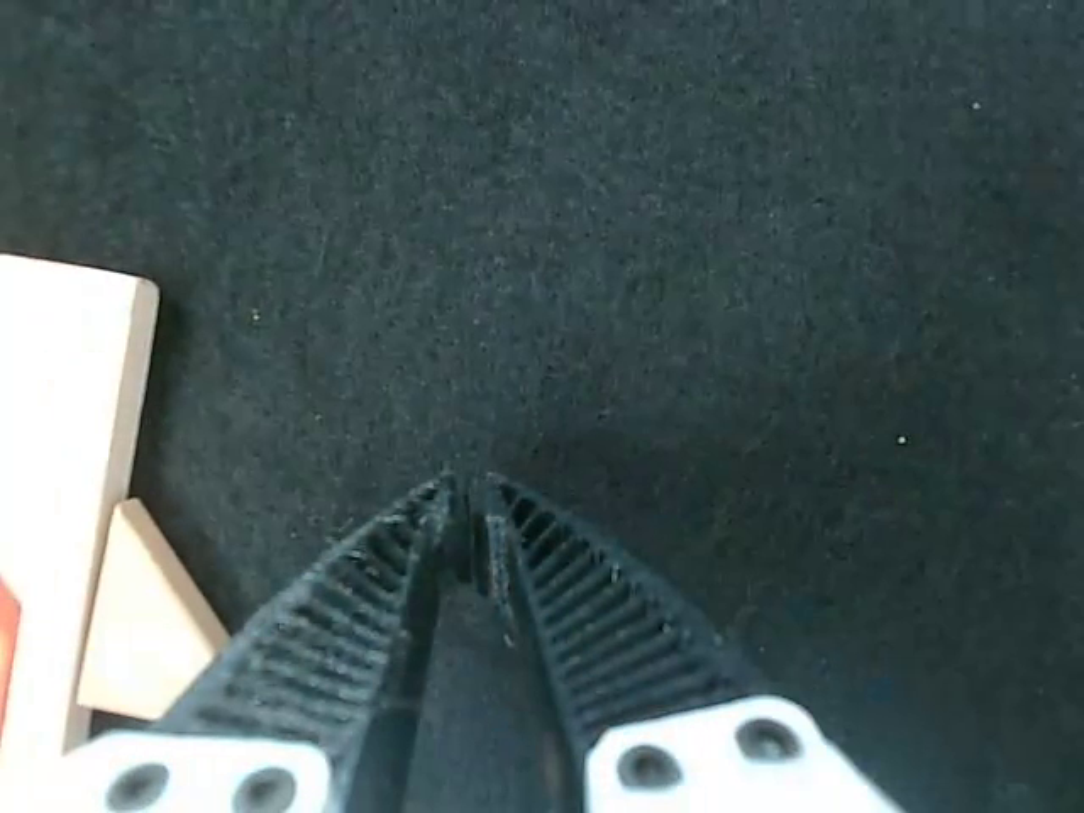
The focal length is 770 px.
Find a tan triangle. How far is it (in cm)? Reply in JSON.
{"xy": [144, 619], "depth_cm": 13.2}
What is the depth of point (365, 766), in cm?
8.0
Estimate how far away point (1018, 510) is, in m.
0.14
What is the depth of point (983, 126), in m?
0.14
